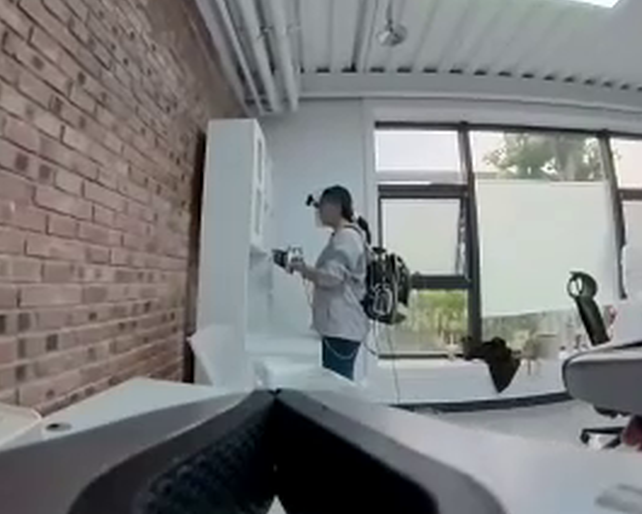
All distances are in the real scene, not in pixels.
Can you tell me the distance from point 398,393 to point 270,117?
8.751 feet

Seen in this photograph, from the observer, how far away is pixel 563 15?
2195 mm

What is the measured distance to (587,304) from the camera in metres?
1.968

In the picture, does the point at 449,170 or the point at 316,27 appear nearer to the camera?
the point at 316,27

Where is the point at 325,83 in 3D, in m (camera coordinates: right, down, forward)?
(0.068, -1.557, 3.066)

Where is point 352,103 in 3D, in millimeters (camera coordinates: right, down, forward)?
(313, -1418, 3200)

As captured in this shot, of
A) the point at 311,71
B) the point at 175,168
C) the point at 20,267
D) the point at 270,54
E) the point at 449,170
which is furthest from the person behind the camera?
the point at 449,170

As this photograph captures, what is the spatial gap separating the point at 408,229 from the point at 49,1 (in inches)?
125.46

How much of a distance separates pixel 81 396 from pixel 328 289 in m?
1.461

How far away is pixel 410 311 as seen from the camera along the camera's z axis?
10.925 ft

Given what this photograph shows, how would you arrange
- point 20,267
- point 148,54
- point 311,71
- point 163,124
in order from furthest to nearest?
point 311,71 → point 163,124 → point 148,54 → point 20,267

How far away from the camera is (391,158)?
342.4 cm

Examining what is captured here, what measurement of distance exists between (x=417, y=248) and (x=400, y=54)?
174.3cm

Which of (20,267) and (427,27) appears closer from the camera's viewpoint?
(20,267)

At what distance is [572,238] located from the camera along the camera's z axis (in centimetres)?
346.8

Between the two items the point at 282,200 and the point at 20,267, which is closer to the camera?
the point at 20,267

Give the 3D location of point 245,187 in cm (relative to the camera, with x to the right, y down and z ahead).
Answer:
(-37.0, -34.1, 175.0)

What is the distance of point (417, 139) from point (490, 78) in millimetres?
912

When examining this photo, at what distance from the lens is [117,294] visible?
3.519 feet

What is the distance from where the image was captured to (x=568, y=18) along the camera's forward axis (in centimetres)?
221.2

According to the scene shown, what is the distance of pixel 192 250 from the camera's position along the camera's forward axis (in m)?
1.783

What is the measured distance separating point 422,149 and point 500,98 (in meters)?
0.889

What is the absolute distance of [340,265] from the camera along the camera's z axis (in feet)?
6.943
